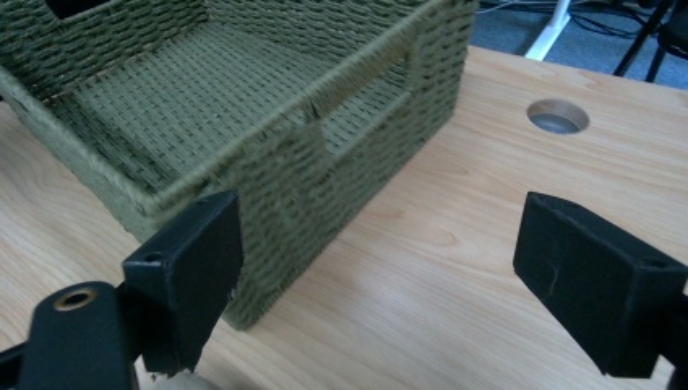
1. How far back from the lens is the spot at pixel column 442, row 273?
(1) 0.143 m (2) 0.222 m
(2)
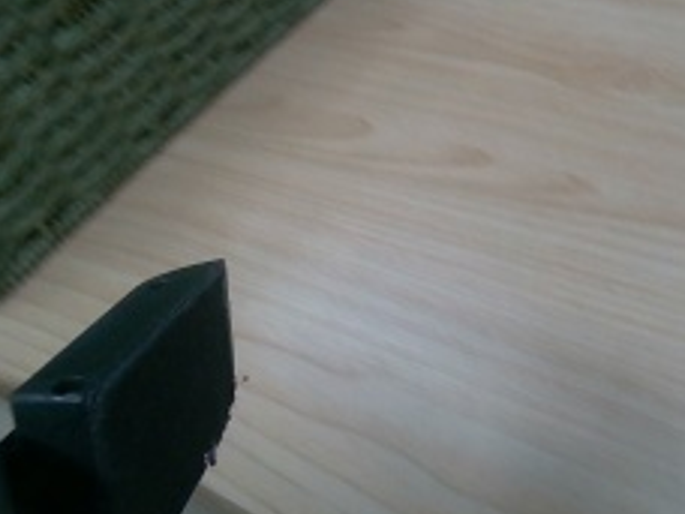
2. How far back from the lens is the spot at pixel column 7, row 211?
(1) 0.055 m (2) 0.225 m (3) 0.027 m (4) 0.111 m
(2)
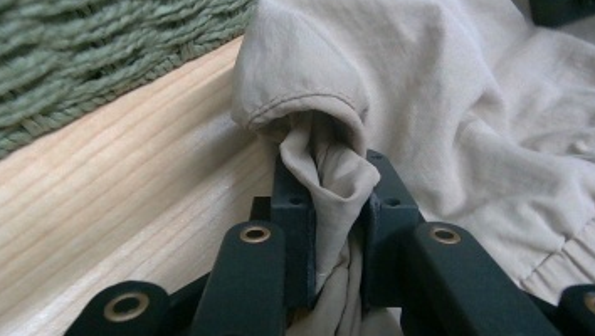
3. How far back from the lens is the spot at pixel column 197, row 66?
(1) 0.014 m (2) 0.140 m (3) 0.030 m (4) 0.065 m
(2)
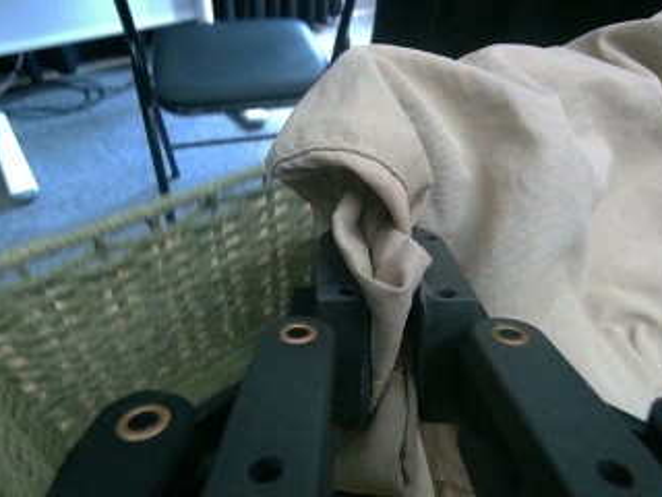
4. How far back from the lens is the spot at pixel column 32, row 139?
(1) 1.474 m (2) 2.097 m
(1)
